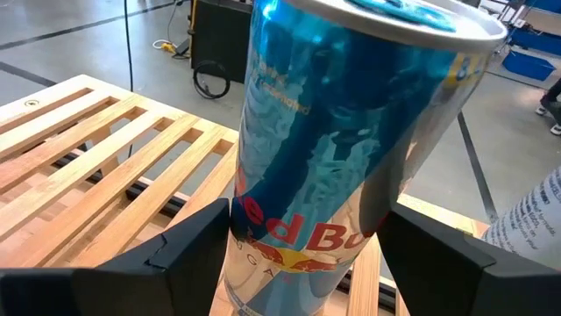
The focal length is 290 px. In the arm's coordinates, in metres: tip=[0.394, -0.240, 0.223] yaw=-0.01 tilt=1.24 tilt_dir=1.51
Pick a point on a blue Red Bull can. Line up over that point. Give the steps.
Blue Red Bull can: at (342, 149)
Spot straight below the gripper: (281, 285)
Gap right in the picture ≈ -0.003 m
Gap up in the picture ≈ -0.022 m (as if seen from straight overhead; perspective puts the point's pixel above the landing spot)
Picture right, in the arm's axes = (cos(yaw), sin(yaw)) = (cos(-0.01), sin(-0.01)) = (1.000, -0.010)
Picture up, in the arm's axes = (-sin(yaw), cos(yaw)) = (0.010, 1.000)
Move = gap right × picture right + gap up × picture up = -0.003 × (1.000, -0.010) + (-0.022) × (0.010, 1.000) = (-0.003, -0.022) m
Goal = tip + move = (0.394, -0.240) + (-0.003, -0.022) = (0.391, -0.262) m
Length of the move = √((-0.003)² + (-0.022)²) = 0.022 m
Lined up before the move (within 0.02 m)? 0.022 ≥ 0.02, so no
